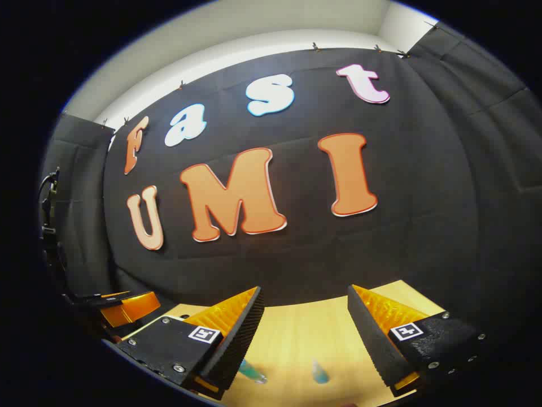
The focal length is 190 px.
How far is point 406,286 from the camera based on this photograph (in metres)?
0.451

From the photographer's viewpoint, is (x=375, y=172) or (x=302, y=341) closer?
(x=302, y=341)

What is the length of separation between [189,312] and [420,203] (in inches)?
44.04

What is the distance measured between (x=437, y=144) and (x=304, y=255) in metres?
0.708

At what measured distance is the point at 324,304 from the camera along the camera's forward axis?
0.546m

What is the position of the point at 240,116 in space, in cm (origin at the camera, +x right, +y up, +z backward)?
(-12.4, 35.5, -59.1)

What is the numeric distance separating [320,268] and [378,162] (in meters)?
0.452

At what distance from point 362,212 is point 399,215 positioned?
5.69 inches

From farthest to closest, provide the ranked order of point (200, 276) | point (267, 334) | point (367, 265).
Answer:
point (200, 276) → point (367, 265) → point (267, 334)

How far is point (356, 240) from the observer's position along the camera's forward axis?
53.6cm

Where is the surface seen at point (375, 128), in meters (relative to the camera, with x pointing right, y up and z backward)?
(0.347, 0.303, -0.502)

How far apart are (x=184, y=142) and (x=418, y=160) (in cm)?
88.6

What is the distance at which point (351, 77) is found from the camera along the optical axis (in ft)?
1.660

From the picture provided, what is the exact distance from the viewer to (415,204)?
48.8 cm

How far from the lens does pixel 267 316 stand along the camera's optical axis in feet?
1.850

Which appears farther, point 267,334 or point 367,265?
point 367,265

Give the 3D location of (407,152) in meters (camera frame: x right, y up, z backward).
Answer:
(0.467, 0.211, -0.485)

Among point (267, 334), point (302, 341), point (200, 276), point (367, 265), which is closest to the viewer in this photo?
point (302, 341)

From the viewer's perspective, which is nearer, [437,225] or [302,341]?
[302,341]

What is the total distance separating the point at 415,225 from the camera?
49.2 cm

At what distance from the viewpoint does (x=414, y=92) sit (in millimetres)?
443

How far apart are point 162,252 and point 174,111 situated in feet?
2.359

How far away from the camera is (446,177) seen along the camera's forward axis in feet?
1.466
